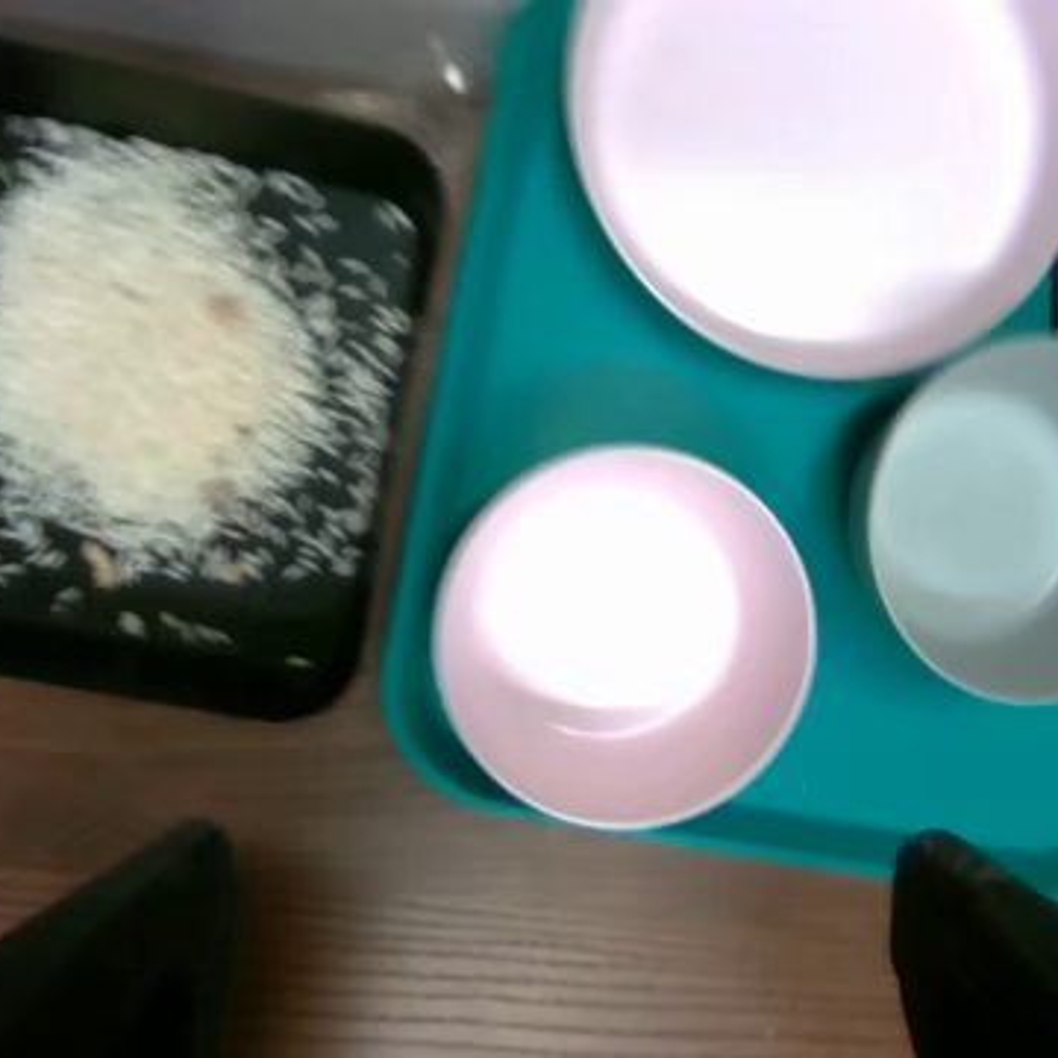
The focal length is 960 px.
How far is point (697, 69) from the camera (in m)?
0.334
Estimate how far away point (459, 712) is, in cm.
29.2
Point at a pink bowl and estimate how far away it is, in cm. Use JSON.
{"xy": [621, 601], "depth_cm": 33.9}
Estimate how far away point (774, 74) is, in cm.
33.7
